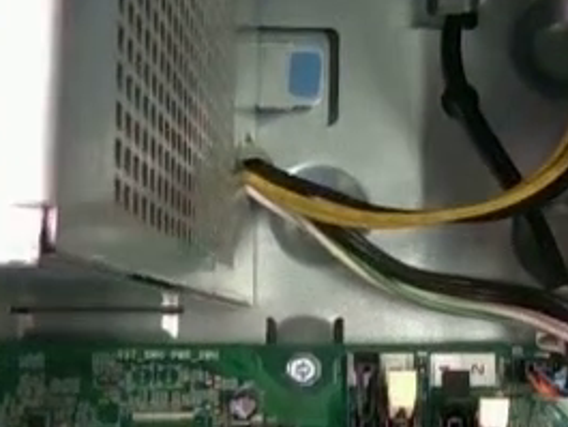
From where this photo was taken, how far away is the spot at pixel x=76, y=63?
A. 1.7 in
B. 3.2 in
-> B. 3.2 in
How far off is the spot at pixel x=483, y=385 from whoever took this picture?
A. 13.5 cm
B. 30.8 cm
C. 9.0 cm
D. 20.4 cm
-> D. 20.4 cm
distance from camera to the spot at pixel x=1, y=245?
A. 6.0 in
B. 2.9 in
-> B. 2.9 in
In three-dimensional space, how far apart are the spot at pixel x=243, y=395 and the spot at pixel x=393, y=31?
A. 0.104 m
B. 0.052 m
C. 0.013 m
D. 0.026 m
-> A. 0.104 m
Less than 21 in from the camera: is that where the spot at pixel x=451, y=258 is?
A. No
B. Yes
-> B. Yes
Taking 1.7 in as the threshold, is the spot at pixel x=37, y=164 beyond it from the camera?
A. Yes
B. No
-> A. Yes
